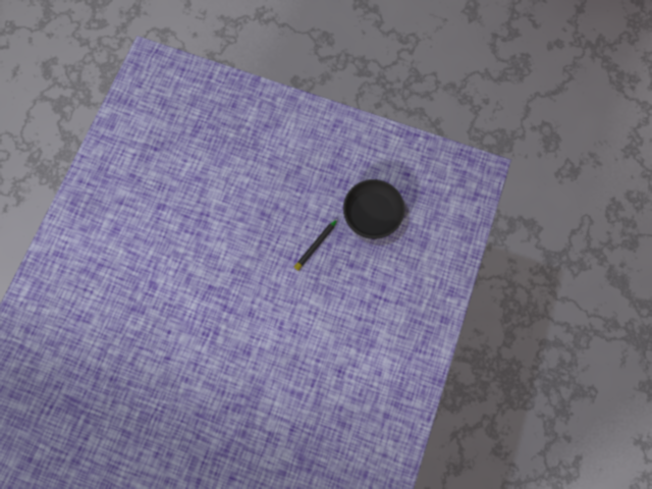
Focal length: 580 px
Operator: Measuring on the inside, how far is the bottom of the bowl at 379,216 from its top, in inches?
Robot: 0.9
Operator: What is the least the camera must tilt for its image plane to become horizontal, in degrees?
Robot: 15
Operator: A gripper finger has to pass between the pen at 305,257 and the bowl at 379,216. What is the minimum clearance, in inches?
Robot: 0.6
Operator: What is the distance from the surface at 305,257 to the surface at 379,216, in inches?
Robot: 4.9
